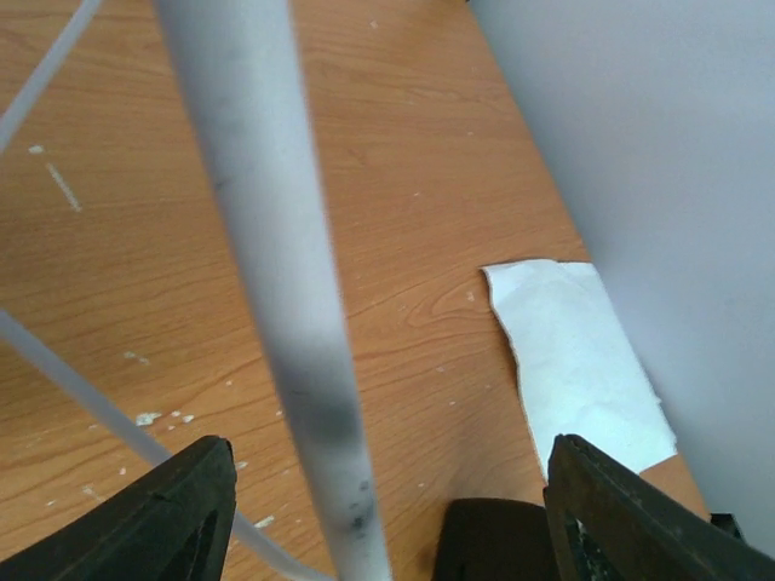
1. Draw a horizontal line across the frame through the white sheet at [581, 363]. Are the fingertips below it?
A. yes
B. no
A.
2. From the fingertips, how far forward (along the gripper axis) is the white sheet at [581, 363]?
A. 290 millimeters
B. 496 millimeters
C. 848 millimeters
A.
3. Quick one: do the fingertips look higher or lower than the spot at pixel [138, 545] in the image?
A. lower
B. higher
B.
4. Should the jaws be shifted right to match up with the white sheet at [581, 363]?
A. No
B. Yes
B.
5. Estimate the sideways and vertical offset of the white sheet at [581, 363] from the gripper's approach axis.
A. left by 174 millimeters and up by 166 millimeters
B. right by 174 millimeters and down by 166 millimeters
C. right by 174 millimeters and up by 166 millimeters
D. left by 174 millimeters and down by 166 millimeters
B.
